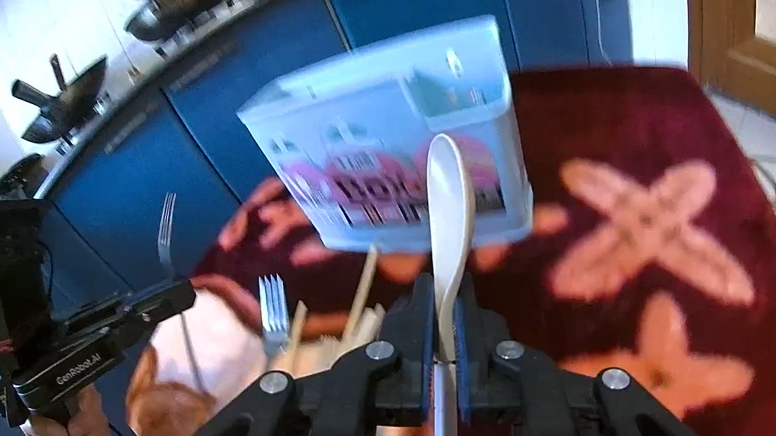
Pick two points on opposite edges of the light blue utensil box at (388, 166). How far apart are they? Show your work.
Actual span ~ 16.1 cm
Edges: (362, 48), (408, 251)
Span in the image = sqrt((408 - 362)**2 + (251 - 48)**2) = 208 px
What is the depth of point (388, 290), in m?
0.240
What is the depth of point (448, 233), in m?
0.117
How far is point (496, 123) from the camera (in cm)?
19.5
